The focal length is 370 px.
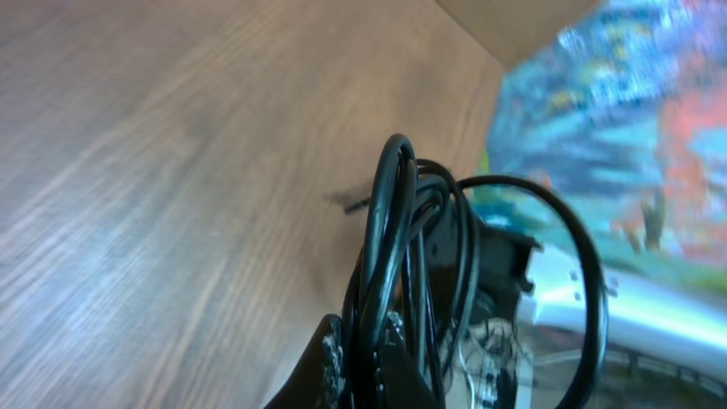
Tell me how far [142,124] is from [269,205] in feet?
0.50

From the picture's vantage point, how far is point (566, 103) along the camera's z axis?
0.80 metres

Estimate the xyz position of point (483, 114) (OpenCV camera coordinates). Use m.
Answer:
(0.219, -0.168, 0.682)

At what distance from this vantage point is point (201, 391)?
332 mm

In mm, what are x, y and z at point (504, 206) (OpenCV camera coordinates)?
(430, 4, 1131)

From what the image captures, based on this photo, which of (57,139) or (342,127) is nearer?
(57,139)

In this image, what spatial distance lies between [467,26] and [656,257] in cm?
86.6

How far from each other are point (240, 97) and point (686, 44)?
2.479 ft

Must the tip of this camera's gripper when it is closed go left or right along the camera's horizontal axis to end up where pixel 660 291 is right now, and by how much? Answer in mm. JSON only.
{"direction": "right", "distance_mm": 245}

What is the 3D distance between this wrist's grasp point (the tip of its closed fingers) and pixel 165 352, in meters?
0.31

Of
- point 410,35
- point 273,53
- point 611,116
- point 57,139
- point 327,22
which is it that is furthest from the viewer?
point 611,116

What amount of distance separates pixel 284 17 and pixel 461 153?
342mm

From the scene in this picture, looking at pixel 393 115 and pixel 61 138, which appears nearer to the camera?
pixel 61 138

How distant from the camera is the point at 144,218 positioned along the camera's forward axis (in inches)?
13.90

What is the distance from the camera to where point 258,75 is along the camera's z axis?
46.8 cm

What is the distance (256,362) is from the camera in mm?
362

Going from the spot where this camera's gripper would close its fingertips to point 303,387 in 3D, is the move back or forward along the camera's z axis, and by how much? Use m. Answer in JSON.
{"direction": "back", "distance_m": 0.036}

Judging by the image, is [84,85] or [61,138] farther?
[84,85]

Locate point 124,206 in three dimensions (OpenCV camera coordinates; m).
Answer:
(-0.228, 0.001, 0.348)

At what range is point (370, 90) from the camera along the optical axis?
557mm

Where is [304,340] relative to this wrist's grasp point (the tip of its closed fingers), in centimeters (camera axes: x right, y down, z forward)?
(-6.3, 11.0, 29.7)

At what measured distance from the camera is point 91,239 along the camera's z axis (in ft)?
1.07

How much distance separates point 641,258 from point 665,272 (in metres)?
0.09

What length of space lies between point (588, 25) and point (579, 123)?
22.5 cm

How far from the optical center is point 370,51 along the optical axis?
585mm

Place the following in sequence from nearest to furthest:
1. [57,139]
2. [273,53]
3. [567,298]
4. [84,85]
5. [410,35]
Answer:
[567,298] < [57,139] < [84,85] < [273,53] < [410,35]

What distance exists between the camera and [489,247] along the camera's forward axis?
13.78 inches
